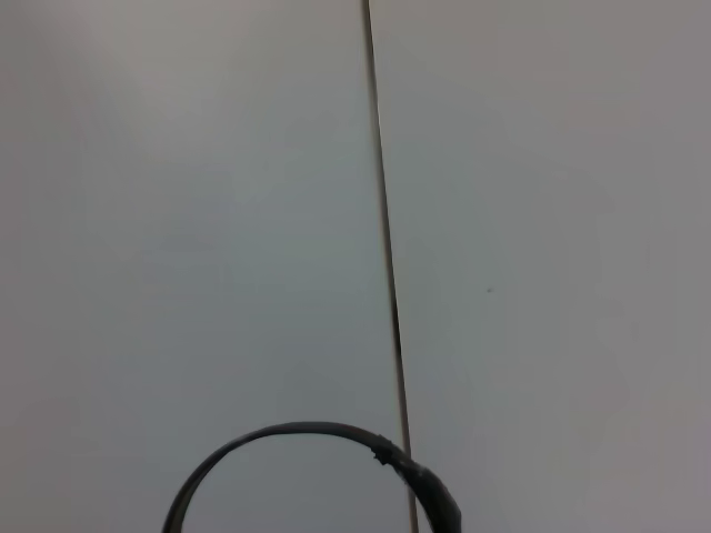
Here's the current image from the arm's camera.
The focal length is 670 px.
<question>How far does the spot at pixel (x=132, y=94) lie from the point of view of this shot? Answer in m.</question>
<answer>0.488 m</answer>
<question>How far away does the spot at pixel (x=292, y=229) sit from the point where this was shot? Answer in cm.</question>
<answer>45.8 cm</answer>
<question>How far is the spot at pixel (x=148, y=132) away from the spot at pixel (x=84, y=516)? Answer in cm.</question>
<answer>27.4 cm</answer>
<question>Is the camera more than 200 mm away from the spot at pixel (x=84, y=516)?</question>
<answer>yes</answer>
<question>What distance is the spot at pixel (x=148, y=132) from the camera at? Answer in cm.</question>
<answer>48.4 cm</answer>
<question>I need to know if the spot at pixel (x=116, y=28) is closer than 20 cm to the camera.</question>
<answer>no</answer>
